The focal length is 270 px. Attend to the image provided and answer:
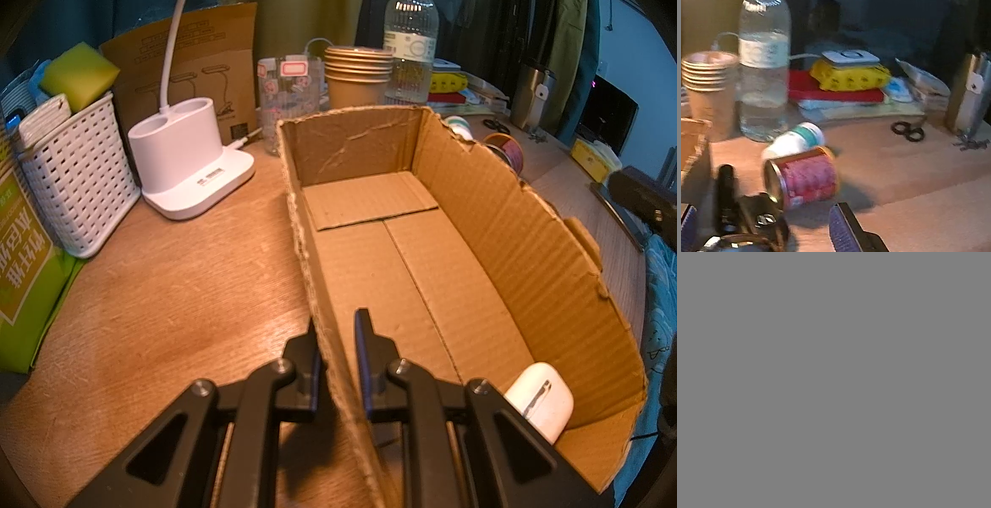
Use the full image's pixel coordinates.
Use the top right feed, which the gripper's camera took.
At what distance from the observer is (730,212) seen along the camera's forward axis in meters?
0.23

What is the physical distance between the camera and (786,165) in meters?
0.24

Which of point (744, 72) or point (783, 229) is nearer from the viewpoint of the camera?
point (783, 229)

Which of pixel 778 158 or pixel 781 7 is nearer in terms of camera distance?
pixel 778 158

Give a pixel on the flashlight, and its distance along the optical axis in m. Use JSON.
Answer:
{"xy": [726, 196], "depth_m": 0.241}

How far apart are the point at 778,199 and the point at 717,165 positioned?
0.10m

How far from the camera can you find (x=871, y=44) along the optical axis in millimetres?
728

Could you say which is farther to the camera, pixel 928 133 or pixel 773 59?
pixel 928 133

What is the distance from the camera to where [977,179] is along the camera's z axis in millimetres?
372

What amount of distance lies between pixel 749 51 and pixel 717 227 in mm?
201

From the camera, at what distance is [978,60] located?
0.41 m

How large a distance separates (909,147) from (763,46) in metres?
0.26

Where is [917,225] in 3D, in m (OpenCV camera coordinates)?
(0.094, 0.105, 0.277)

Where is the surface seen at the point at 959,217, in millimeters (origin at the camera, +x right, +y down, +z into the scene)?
(157, 105, 296)

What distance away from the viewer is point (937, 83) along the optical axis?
552 mm

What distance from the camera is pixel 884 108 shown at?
1.704 ft

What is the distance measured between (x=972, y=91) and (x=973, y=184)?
15.7cm

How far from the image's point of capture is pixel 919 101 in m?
0.55
